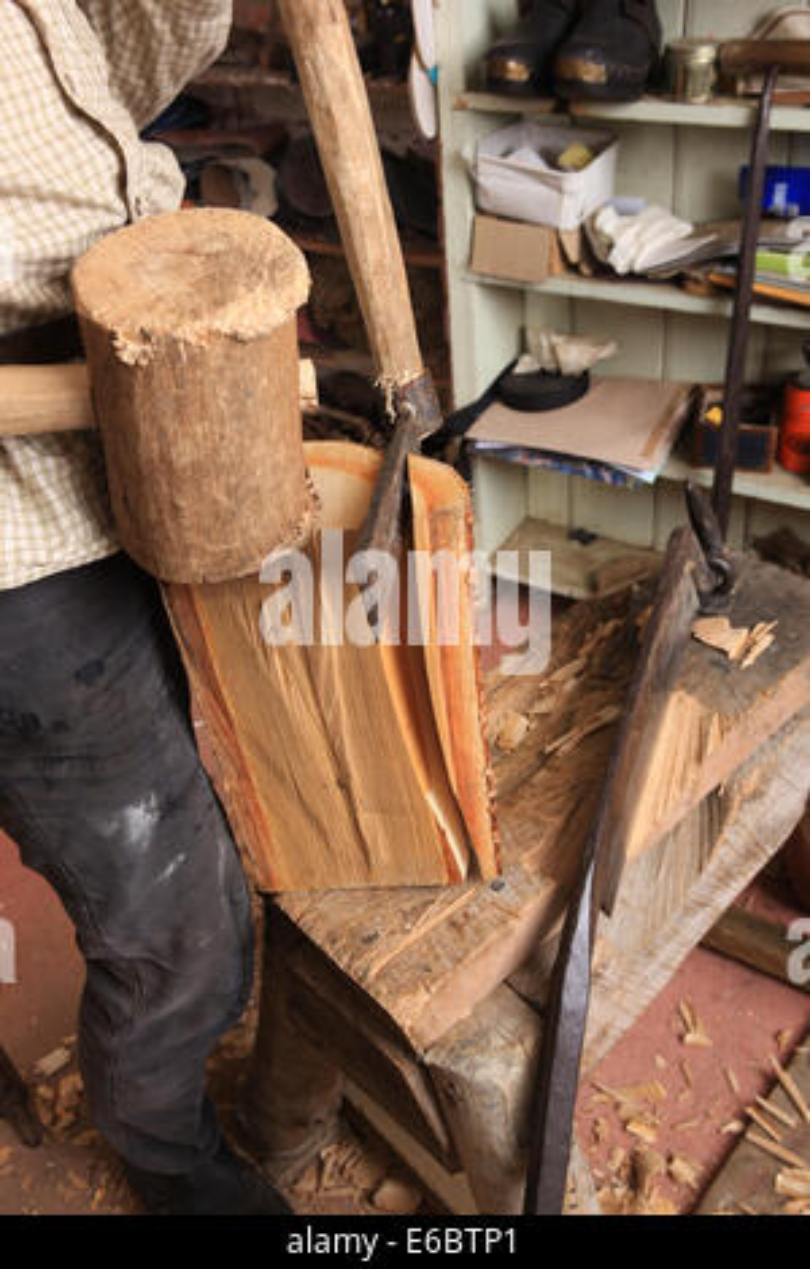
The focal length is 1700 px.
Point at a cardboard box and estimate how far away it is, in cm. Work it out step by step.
Position in the image: (514, 249)
Edge pixels: (473, 241), (562, 260)
Size in pixels = √((562 − 473)² + (260 − 241)²) = 91 px
True size ≈ 14.0 cm
Depth = focal length × true size ÷ size in pixels = 1700 × 14.0 ÷ 91 = 261.5 cm
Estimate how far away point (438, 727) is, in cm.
164.3
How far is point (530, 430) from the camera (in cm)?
275.8
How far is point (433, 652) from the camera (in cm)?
159.9
